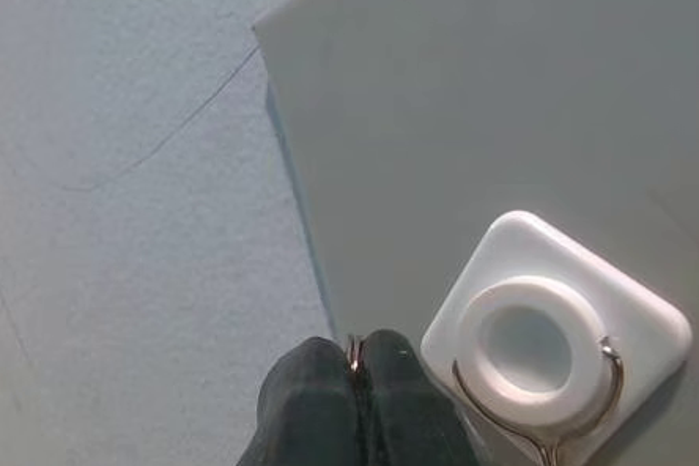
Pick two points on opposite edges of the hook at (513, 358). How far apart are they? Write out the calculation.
Real size ≈ 3.9 cm
Endpoints: (439, 309), (617, 429)
Size in pixels = √((617 − 439)² + (429 − 309)²) = 215 px
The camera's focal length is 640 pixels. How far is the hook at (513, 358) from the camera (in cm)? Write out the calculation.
Depth = focal length × real size / size in pixels = 640 × 3.9 / 215 = 11.6 cm
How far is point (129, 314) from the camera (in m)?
0.220
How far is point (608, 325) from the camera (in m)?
0.110
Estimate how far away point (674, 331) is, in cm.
10.4
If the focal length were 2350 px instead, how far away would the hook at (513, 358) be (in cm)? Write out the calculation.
Depth = focal length × real size / size in pixels = 2350 × 3.9 / 215 = 42.6 cm
